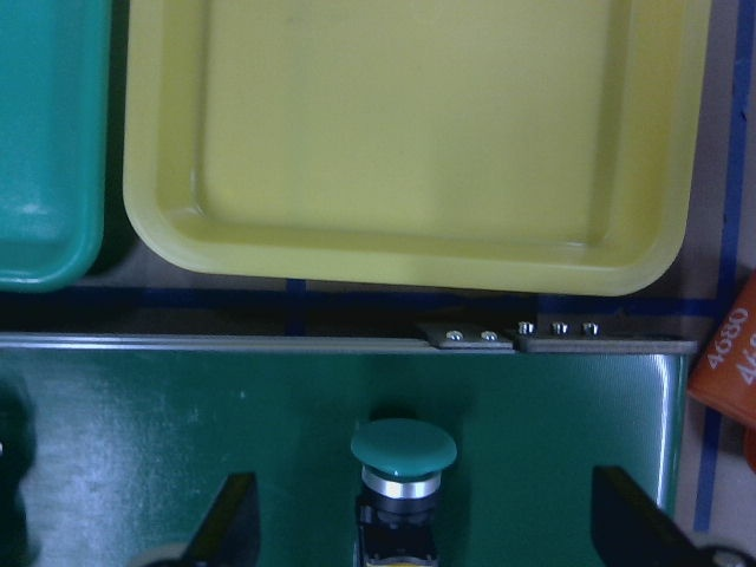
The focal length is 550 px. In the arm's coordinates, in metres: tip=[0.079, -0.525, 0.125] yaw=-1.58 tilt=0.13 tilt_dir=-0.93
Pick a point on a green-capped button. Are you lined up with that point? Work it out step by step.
Green-capped button: at (397, 448)
Going straight down, the gripper lands at: (395, 422)
Error right in the image ≈ -0.001 m
Error up in the image ≈ -0.007 m
Image right, in the arm's axes = (cos(yaw), sin(yaw)) = (cos(-1.58), sin(-1.58)) = (-0.009, -1.000)
Image up, in the arm's axes = (-sin(yaw), cos(yaw)) = (1.000, -0.009)
Move = error right × image right + error up × image up = -0.001 × (-0.009, -1.000) + (-0.007) × (1.000, -0.009) = (-0.007, 0.001) m
Goal = tip + move = (0.079, -0.525) + (-0.007, 0.001) = (0.072, -0.524) m
Length of the move = √((-0.007)² + 0.001²) = 0.007 m
Lined up (within 0.02 m)? 0.007 < 0.02, so yes
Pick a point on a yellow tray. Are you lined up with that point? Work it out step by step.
Yellow tray: at (487, 144)
Going straight down, the gripper lands at: (395, 422)
Error right in the image ≈ 0.057 m
Error up in the image ≈ 0.124 m
Image right, in the arm's axes = (cos(yaw), sin(yaw)) = (cos(-1.58), sin(-1.58)) = (-0.009, -1.000)
Image up, in the arm's axes = (-sin(yaw), cos(yaw)) = (1.000, -0.009)
Move = error right × image right + error up × image up = 0.057 × (-0.009, -1.000) + 0.124 × (1.000, -0.009) = (0.123, -0.058) m
Goal = tip + move = (0.079, -0.525) + (0.123, -0.058) = (0.202, -0.583) m
Length of the move = √(0.123² + (-0.058)²) = 0.136 m
Lined up (within 0.02 m)? 0.136 ≥ 0.02, so no
